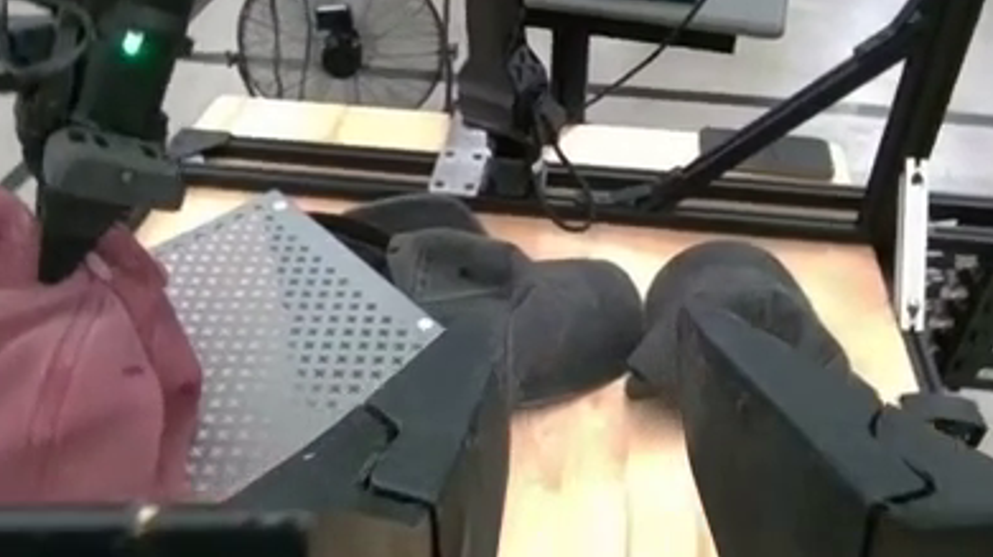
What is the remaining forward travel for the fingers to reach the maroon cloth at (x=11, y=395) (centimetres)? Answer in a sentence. Ignoring sideways offset, the maroon cloth at (x=11, y=395) is ahead of the fingertips along the tool axis by 22.6 centimetres.
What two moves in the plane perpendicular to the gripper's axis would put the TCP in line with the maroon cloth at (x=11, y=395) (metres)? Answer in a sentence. The in-plane displacement from the gripper axis to the maroon cloth at (x=11, y=395) amounts to 0.244 metres to the left and 0.166 metres down.
